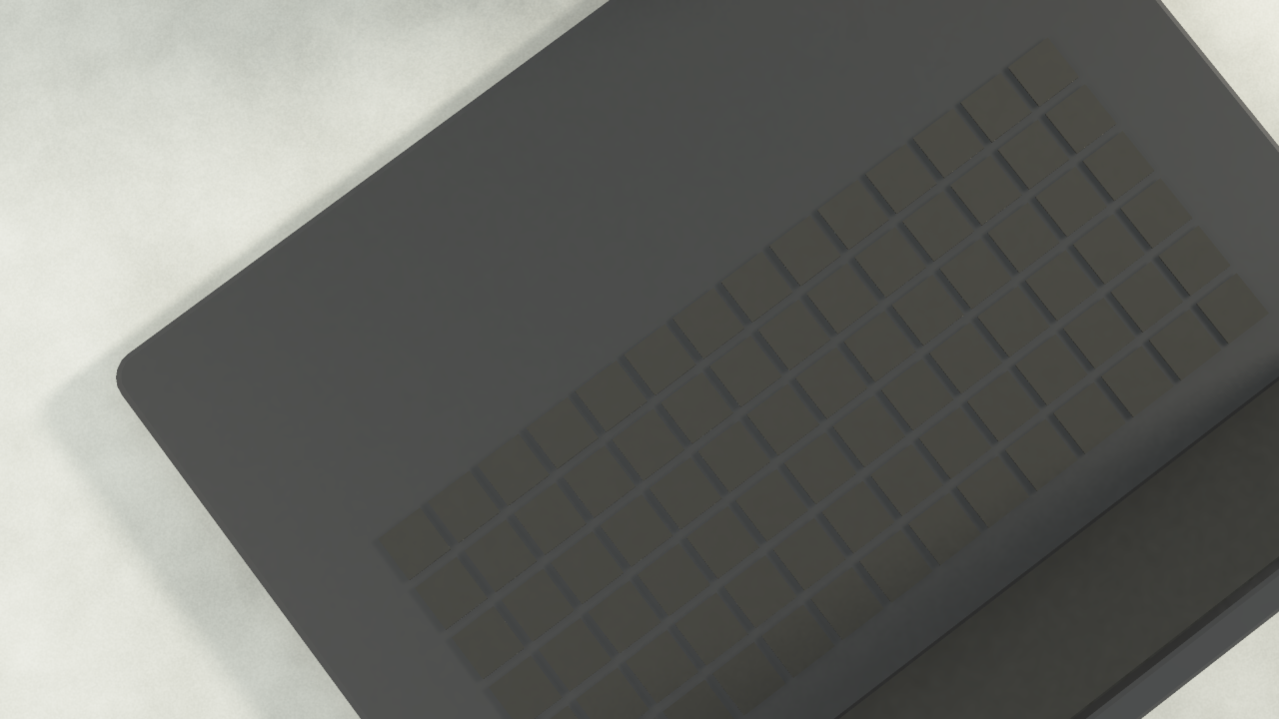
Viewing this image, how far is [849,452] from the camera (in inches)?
33.72

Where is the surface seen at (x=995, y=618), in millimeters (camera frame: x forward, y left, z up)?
(814, -105, -76)

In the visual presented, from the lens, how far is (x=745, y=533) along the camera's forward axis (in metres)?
0.852

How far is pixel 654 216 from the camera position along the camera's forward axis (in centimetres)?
86.7

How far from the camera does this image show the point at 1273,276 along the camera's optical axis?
0.864m

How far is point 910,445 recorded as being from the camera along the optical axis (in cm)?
85.6

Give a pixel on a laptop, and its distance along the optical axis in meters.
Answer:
(768, 375), 0.859 meters

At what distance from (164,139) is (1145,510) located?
1.081 ft

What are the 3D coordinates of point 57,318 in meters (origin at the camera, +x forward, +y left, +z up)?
(0.875, 0.184, 0.013)

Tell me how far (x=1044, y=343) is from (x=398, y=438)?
203 mm

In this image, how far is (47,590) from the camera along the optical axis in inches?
33.96

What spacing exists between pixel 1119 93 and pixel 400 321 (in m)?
0.238

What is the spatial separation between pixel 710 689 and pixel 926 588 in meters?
0.073

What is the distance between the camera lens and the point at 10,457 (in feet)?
2.850

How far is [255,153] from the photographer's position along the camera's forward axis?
0.883 metres
